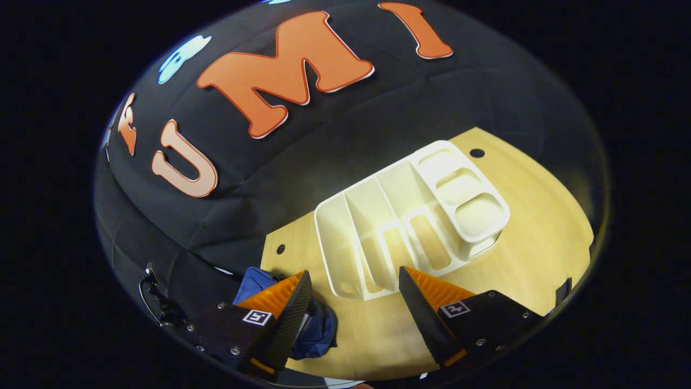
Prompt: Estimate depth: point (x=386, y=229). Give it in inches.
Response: 18 inches

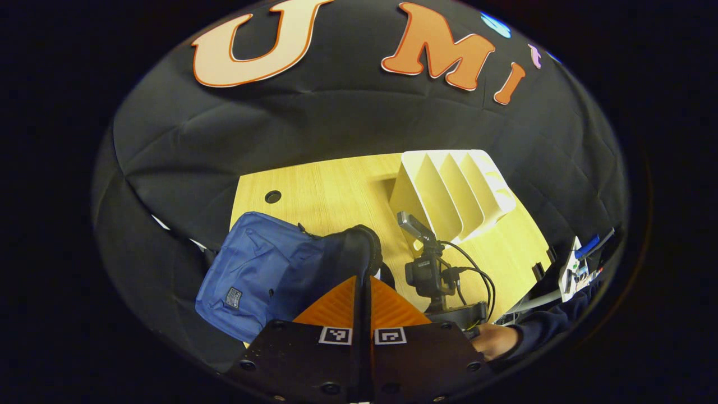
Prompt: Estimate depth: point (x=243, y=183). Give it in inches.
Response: 23 inches

